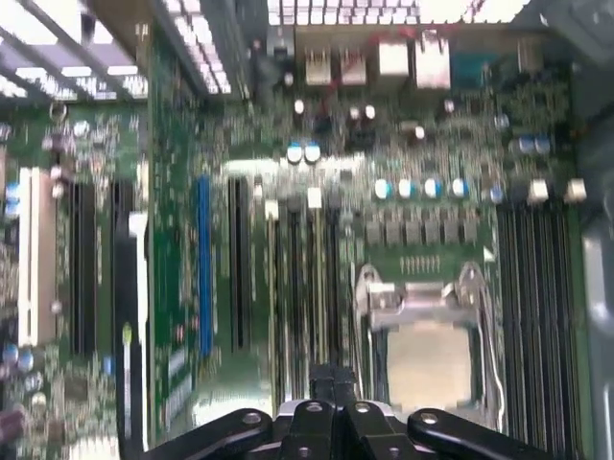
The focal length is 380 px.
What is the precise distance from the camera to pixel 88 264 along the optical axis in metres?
0.197

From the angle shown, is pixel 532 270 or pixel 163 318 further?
pixel 532 270

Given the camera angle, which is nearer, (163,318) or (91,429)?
(163,318)

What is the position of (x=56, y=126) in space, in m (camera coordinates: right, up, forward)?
(-0.134, 0.058, 0.202)

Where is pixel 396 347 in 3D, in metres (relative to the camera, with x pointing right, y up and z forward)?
(0.047, -0.057, 0.194)

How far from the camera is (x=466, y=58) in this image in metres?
0.197

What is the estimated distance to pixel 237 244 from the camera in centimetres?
20.0

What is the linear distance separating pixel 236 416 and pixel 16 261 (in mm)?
162

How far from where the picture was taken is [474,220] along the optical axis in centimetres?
20.6

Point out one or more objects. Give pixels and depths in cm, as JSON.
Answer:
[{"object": "metal-framed processor socket", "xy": [428, 335], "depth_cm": 19.5}]

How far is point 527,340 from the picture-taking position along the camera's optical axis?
20.0 centimetres

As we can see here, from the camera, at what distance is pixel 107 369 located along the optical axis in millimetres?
195

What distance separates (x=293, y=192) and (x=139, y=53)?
95 millimetres

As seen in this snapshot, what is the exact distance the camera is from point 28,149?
20.1 cm

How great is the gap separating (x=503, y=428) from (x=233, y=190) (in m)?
0.189

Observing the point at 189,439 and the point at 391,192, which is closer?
the point at 189,439

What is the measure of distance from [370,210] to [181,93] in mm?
109

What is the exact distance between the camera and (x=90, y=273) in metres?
0.197
